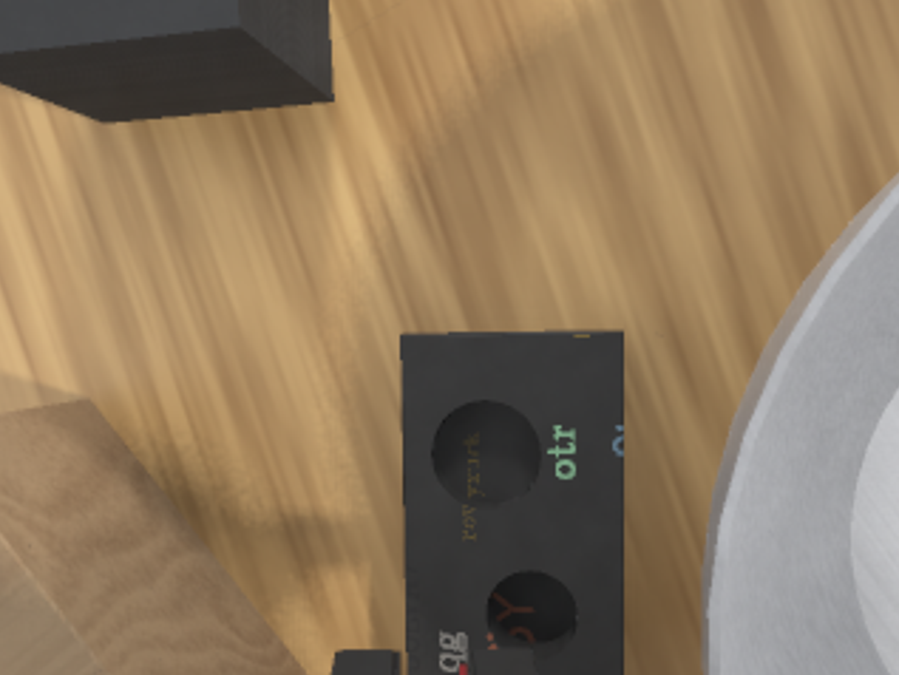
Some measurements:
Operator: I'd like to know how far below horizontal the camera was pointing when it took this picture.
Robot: ~81 degrees
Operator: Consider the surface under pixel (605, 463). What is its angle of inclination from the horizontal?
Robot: ~1 degree
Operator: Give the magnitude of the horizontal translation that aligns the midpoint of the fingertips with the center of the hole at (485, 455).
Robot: ~30 millimetres
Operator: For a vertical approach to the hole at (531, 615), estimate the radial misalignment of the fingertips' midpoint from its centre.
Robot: ~13 millimetres
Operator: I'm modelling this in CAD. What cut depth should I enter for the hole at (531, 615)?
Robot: ~10 millimetres
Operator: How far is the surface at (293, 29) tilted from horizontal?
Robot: ~90 degrees
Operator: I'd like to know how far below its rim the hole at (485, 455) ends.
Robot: ~6 millimetres
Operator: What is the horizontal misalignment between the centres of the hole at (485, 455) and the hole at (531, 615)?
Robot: ~31 millimetres
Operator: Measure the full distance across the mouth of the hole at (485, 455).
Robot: ~20 millimetres
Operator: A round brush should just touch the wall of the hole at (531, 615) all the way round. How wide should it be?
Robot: ~17 millimetres
